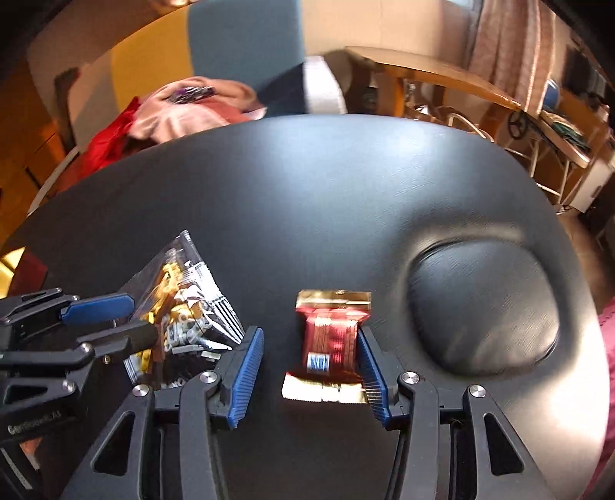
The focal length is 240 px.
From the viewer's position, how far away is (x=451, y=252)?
0.154 meters

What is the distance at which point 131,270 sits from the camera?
165mm

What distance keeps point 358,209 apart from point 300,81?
705 millimetres

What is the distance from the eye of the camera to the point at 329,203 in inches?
7.10

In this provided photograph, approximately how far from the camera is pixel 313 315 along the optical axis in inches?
4.63

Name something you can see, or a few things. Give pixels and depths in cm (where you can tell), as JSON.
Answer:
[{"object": "wooden table", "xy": [442, 81]}, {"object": "black leather-look dish", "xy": [484, 308], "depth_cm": 12.9}]

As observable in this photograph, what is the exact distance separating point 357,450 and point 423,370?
6.0cm

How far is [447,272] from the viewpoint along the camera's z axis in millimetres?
145

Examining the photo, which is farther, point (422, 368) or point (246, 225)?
point (246, 225)

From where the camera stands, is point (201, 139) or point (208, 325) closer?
point (208, 325)

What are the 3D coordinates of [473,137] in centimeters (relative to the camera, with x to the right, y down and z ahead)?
(24.8, -19.6, 24.4)

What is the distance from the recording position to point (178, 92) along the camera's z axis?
1.365 ft

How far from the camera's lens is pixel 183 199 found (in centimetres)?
20.2

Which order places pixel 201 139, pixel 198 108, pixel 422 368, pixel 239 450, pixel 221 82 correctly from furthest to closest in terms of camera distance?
pixel 221 82, pixel 198 108, pixel 201 139, pixel 422 368, pixel 239 450

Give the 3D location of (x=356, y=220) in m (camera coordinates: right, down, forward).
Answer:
(0.037, -0.036, 0.170)

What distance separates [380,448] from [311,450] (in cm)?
3.7

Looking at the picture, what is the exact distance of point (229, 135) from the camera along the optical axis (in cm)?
25.9

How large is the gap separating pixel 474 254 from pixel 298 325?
14.4 centimetres
